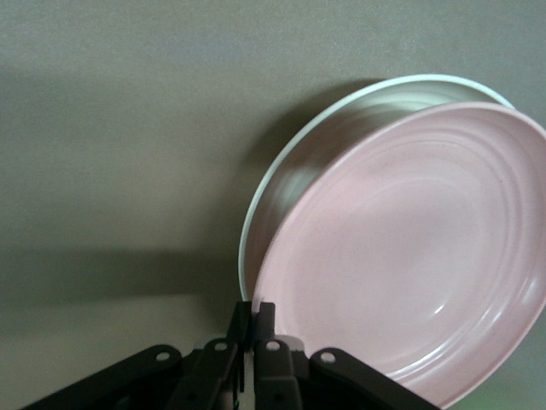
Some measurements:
Distance of the pink plate at (x=409, y=257) from the lens? About 20.4 centimetres from the camera.
Between the pink plate at (x=409, y=257) and the point at (x=124, y=338), how far is it? Just about 18.3 centimetres.
Not the pixel distance, the real one: how far is the point at (x=521, y=332) from the point at (x=110, y=161)? approx 27.0 centimetres
Of the two, the point at (x=124, y=338) and the point at (x=59, y=203), which one is farther back? My answer is the point at (x=124, y=338).
Is the point at (x=521, y=332) further away from the camera than the point at (x=110, y=161)? (yes/no) yes
